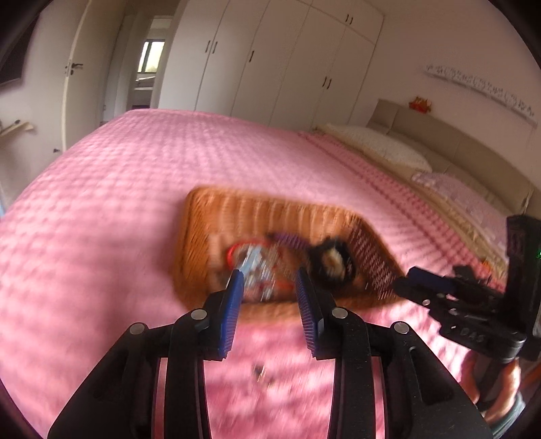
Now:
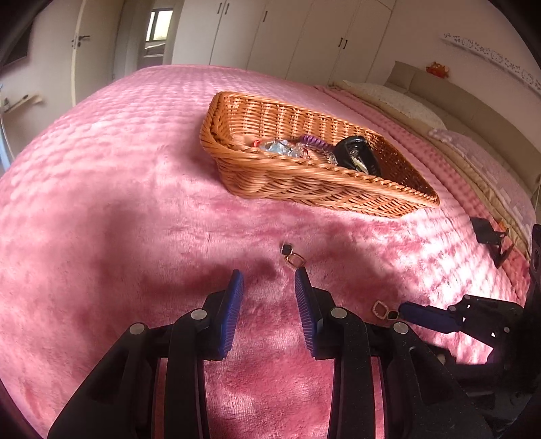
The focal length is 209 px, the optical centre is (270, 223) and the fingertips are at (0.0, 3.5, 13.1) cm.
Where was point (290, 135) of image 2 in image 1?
[266, 228]
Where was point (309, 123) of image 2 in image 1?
[286, 215]
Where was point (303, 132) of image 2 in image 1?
[279, 227]
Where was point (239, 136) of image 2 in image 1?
[214, 236]
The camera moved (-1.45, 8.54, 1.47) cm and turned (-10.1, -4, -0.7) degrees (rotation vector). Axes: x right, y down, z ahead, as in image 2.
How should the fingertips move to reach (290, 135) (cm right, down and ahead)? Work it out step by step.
Same point in image 1: (266, 228)
Lens distortion: too large to triangulate
Depth by eye ≈ 29.1 cm
Right of the camera ≈ 3.1 cm
Down from the camera ≈ -13.2 cm
From the fingertips = (right, down, depth) − fingertips = (3.1, -13.2, 29.1) − (0.0, 3.5, 13.1) = (3.1, -16.7, 16.0) cm
Between the fingers? no
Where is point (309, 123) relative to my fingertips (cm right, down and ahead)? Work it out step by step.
Same point in image 1: (286, 215)
Lens distortion: too large to triangulate
Depth by eye ≈ 28.8 cm
Right of the camera ≈ 6.0 cm
Down from the camera ≈ -15.3 cm
From the fingertips = (right, down, depth) − fingertips = (6.0, -15.3, 28.8) − (0.0, 3.5, 13.1) = (6.0, -18.8, 15.7) cm
Between the fingers? no
